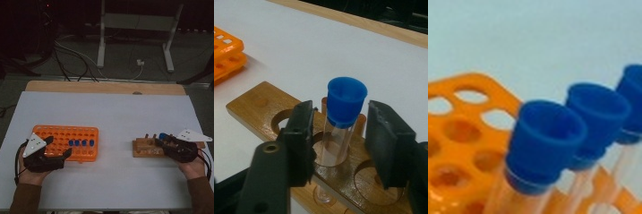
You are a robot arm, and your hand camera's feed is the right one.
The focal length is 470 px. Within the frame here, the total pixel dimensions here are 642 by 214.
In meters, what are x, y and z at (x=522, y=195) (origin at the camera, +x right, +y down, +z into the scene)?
(-0.004, 0.023, 0.121)

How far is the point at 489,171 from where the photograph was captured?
0.207m

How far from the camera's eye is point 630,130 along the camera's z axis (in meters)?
0.145

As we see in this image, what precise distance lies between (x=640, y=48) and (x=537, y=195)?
0.346 metres

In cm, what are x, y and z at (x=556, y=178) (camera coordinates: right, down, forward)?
(0.5, 1.7, 11.7)

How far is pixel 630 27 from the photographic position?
480 mm

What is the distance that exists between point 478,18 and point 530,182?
1.044ft

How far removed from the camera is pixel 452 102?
0.226 metres

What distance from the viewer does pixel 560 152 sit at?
11.0cm

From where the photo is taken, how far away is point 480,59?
0.362 meters

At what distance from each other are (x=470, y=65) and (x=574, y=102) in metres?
0.236

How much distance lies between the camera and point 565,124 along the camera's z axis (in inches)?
4.72

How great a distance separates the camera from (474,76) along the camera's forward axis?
249 millimetres

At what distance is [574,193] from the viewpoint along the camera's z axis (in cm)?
14.0

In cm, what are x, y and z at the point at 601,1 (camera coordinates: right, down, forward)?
(6.3, -10.6, 51.7)
